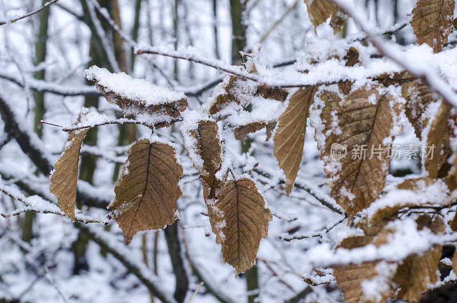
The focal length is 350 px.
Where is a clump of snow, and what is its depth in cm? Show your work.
Location: (132, 87)
Opposite edges: (84, 72), (185, 97)
Span in pixels = √((185 − 84)² + (97 − 72)²) = 104 px
Real span ≈ 7.1 cm
Distance = focal length × real span / span in pixels = 350 × 7.1 / 104 = 23.9 cm
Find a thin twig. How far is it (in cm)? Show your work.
Location: (116, 122)
Opposite edges: (41, 122), (181, 120)
Span in pixels = √((181 − 41)² + (122 − 120)²) = 140 px
Real span ≈ 9.4 cm
Distance = focal length × real span / span in pixels = 350 × 9.4 / 140 = 23.5 cm
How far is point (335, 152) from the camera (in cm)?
21.9
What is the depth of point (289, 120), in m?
0.220
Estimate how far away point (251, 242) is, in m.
0.258
